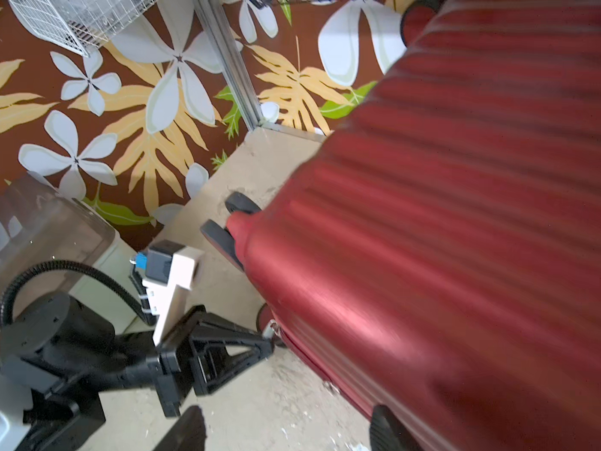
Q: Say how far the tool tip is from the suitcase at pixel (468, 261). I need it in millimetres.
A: 110
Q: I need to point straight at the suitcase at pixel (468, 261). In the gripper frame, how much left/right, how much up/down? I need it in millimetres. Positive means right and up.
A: 88, 23
